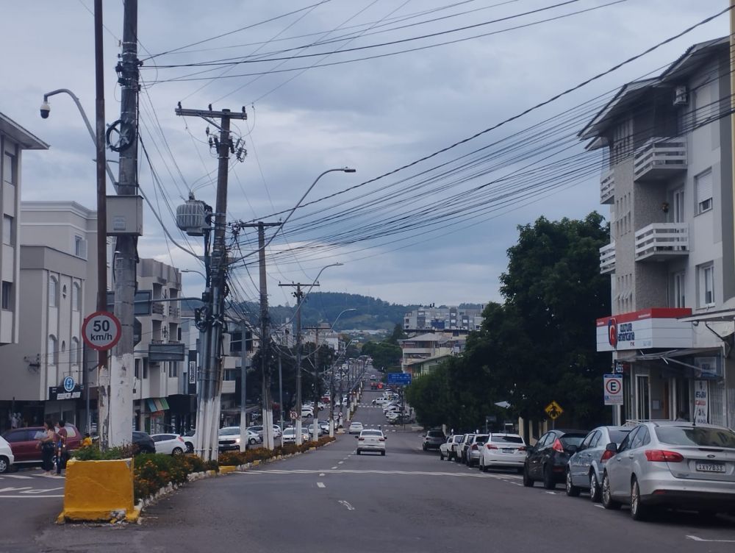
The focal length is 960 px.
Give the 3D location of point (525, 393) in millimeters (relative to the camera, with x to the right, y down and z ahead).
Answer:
(7685, 5715, 46844)

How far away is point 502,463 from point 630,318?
682cm

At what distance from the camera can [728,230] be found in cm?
2970

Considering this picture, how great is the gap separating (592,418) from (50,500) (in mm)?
32486

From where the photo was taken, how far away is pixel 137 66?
1864 cm

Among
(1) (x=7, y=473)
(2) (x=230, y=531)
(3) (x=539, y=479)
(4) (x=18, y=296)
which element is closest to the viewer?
(2) (x=230, y=531)

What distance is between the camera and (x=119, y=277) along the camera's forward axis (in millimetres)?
17406

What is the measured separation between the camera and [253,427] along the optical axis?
7094cm

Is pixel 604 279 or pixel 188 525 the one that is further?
pixel 604 279

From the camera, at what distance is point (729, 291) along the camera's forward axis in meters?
29.7

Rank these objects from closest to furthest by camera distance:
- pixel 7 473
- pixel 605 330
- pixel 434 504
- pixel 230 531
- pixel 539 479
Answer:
1. pixel 230 531
2. pixel 434 504
3. pixel 539 479
4. pixel 7 473
5. pixel 605 330

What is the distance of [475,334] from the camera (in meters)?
49.0

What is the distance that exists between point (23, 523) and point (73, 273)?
42.8 m

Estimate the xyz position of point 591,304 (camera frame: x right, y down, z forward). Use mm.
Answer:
(10990, 1353, 47188)

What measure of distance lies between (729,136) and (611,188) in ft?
30.2

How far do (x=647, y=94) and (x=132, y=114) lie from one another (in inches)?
849

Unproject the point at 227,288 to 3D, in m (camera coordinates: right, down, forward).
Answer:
(-4.61, 0.40, 31.61)

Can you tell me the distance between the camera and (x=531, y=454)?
81.5 feet

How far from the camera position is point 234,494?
18922 millimetres

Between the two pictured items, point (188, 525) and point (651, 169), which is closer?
point (188, 525)

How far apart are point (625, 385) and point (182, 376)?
4797 centimetres

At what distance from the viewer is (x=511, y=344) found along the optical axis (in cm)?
4728

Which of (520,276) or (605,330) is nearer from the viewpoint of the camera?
(605,330)
